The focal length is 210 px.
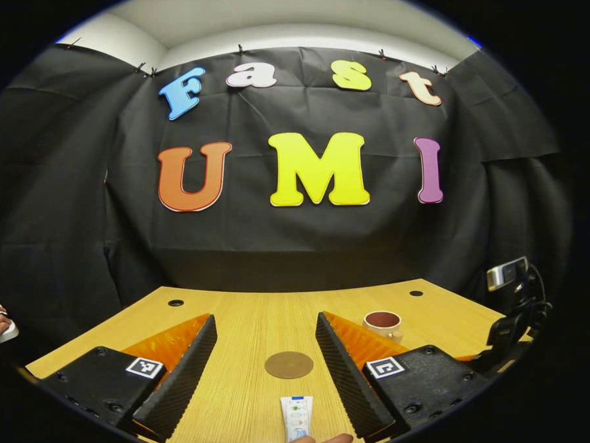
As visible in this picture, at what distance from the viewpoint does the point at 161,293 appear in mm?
553

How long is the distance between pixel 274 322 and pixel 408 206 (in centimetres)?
63.1

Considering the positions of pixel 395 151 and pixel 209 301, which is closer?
pixel 209 301

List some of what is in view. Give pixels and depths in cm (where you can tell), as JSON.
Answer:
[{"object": "bench", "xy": [247, 304], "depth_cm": 56.0}, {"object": "toothpaste", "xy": [295, 416]}]

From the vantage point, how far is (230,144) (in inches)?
26.15

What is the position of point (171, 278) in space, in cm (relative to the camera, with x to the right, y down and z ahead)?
(-44.2, 23.3, 63.0)

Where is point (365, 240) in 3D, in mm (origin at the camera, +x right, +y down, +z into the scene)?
(243, 73, 689)

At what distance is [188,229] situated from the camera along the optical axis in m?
0.625

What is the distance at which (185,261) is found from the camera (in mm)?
622

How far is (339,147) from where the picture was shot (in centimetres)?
68.0

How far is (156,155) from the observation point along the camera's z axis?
24.39 inches

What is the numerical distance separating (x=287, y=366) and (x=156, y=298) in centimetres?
47.9

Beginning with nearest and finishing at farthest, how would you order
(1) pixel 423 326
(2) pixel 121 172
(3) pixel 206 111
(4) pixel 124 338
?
(4) pixel 124 338, (1) pixel 423 326, (2) pixel 121 172, (3) pixel 206 111

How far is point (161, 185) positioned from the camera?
2.013ft

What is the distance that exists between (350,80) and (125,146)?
972 millimetres

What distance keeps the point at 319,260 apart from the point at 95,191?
0.835 meters

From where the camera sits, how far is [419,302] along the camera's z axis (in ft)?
1.728

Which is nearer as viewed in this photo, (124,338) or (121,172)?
(124,338)
